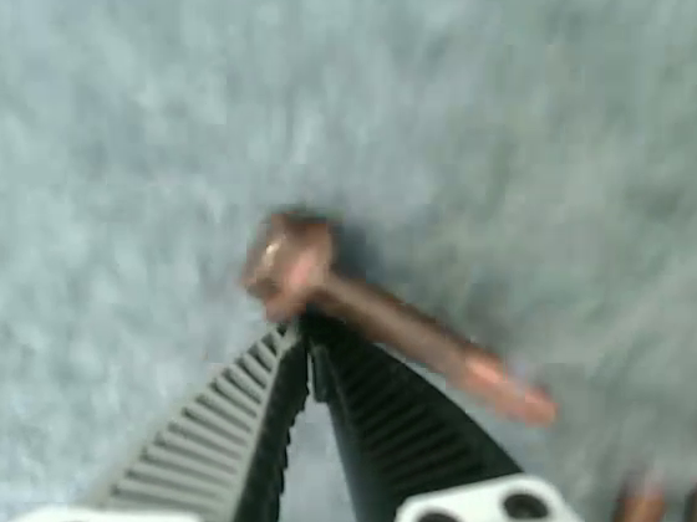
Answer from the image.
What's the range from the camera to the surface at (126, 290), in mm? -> Roughly 121 millimetres.
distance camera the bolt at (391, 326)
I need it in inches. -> Roughly 4.5 inches from the viewpoint.
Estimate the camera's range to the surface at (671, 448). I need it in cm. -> Approximately 13.1 centimetres.
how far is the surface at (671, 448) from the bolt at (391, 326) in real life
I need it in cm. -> It's about 7.6 centimetres.
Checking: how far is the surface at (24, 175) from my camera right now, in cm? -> Approximately 11.4 centimetres.
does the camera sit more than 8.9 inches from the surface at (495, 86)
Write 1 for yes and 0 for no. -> 0
